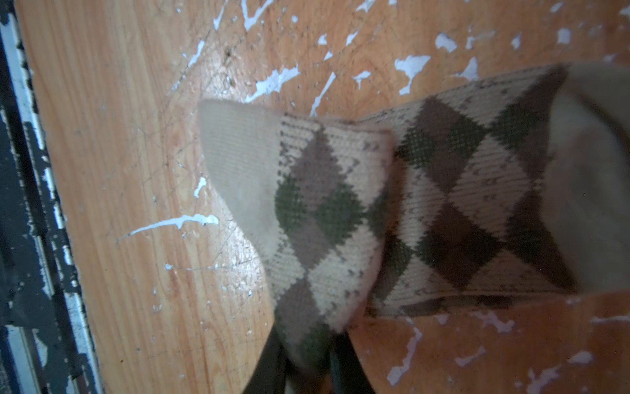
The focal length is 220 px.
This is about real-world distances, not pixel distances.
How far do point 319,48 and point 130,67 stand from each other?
0.092 m

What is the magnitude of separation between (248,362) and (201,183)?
9.3 centimetres

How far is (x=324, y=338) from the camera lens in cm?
6.7

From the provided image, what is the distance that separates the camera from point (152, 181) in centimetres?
11.3

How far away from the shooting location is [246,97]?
0.337ft

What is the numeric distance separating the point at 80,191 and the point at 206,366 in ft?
0.368

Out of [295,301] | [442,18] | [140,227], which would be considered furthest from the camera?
[140,227]

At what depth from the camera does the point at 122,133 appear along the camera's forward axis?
0.112 m

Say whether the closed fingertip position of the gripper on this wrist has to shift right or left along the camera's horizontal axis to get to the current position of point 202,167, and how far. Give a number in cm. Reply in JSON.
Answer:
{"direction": "left", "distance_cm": 5.1}

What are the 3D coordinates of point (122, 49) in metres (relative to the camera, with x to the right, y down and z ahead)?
(-0.090, -0.064, 0.107)

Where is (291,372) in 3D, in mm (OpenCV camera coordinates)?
(-5, 49, 63)

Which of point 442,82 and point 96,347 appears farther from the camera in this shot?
point 96,347

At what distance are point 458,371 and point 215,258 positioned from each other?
0.430 ft

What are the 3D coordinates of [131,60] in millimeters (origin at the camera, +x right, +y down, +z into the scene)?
(-86, -59, 107)

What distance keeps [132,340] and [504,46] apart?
8.98 inches

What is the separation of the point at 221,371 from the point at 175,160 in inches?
4.32

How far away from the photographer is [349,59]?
0.096 metres

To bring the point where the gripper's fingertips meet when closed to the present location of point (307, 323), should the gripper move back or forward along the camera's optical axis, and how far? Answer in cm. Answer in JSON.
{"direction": "back", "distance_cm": 2.7}

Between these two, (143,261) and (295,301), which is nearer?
(295,301)

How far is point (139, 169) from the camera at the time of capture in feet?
0.371

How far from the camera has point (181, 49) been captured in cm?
10.4

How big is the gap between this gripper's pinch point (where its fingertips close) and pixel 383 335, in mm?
44

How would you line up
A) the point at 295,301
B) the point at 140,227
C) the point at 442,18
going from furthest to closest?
the point at 140,227, the point at 442,18, the point at 295,301

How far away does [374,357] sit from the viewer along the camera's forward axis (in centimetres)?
11.1

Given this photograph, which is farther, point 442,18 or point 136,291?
point 136,291

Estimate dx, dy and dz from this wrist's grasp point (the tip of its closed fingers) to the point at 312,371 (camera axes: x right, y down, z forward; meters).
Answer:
(0.003, 0.000, -0.029)

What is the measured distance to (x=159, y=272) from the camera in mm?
119
